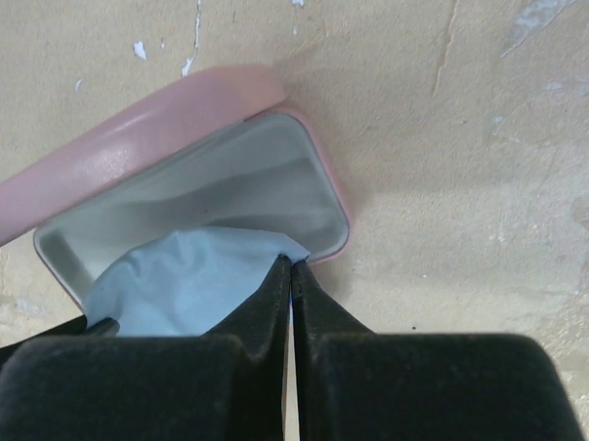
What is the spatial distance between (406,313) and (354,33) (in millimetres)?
132

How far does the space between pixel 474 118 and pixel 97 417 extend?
158 millimetres

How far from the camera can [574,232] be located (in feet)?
0.53

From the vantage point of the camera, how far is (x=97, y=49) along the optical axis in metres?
0.17

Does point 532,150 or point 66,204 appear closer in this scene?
point 66,204

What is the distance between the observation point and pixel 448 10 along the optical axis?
0.14 meters

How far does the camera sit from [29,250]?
0.734 feet

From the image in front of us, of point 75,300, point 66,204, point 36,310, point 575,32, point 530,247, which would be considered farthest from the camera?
point 36,310

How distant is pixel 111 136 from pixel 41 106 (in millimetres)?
125

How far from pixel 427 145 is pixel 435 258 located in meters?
0.05

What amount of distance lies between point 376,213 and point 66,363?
0.15 m

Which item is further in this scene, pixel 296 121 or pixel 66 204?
pixel 296 121

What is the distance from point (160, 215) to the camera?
0.643ft

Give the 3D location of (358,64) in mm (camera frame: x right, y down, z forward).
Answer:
(25, -61, 152)

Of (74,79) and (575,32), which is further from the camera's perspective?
(74,79)

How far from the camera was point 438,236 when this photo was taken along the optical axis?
174mm

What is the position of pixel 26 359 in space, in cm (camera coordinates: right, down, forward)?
(-2.7, 1.4, 3.8)

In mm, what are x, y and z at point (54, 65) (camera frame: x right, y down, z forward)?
(-110, -71, 176)

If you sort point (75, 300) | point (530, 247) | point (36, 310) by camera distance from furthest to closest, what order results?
point (36, 310)
point (75, 300)
point (530, 247)

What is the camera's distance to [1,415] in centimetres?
3.4

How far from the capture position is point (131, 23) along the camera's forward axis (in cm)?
16.2

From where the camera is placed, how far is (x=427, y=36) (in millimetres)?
144
